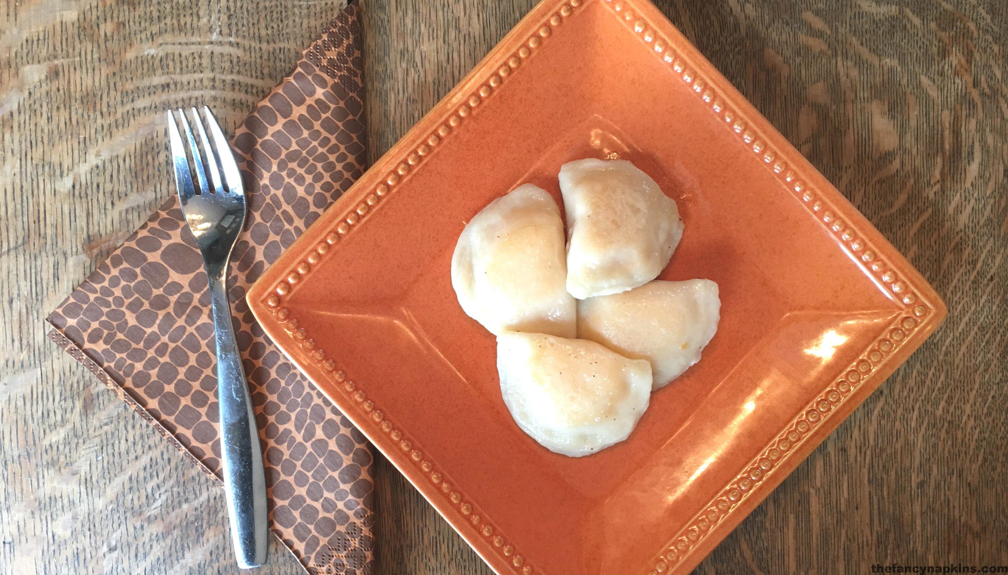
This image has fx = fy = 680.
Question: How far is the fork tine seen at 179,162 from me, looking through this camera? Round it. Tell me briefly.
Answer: The depth is 29 cm.

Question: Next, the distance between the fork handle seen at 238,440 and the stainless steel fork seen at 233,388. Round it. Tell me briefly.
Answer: Straight line: 2 cm.

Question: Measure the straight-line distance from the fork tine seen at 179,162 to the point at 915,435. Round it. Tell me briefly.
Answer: approx 34 cm

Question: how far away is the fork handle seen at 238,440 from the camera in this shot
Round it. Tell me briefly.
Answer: Approximately 28 cm.

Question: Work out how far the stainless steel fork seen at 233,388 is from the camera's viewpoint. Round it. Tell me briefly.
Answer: It's 28 cm away.

